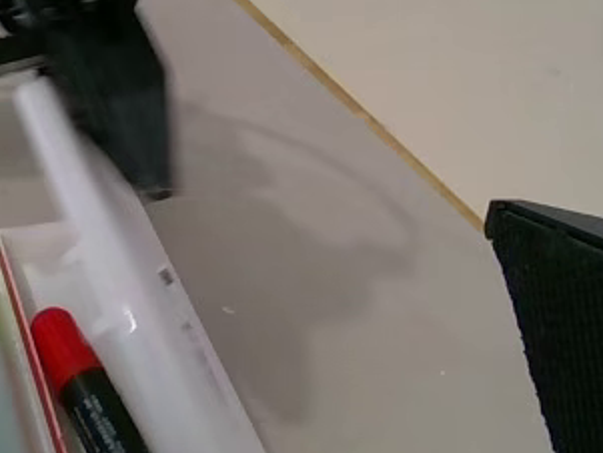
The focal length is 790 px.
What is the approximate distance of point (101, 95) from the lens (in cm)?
22.8

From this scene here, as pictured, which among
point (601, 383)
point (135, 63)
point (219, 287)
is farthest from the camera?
point (219, 287)

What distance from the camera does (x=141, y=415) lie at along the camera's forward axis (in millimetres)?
253

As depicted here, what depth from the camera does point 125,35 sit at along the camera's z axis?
0.241m

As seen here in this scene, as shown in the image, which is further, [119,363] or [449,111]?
[449,111]

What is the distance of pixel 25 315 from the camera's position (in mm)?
278

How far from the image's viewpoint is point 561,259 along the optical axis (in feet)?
0.305

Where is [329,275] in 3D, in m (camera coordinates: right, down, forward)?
(0.011, 0.020, 0.341)

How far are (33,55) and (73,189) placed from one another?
4.6cm

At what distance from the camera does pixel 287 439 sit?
0.272 meters

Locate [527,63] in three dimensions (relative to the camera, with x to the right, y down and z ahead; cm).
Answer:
(14.5, -10.7, 54.0)

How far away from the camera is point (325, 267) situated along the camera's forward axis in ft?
1.127

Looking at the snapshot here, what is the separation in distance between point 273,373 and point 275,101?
0.611 feet

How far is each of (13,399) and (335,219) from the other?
0.170 metres

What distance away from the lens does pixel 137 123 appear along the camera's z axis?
0.754 ft

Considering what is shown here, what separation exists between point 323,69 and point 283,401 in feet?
0.792

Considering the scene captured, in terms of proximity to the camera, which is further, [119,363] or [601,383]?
[119,363]

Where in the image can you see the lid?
[135, 283]
